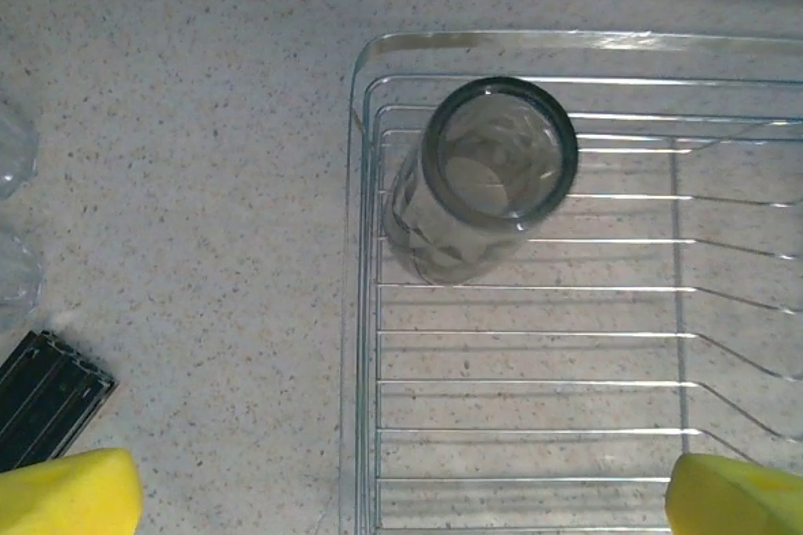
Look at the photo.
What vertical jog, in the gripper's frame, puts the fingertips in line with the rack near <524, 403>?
Down by 0.158 meters
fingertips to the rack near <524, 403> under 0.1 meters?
No
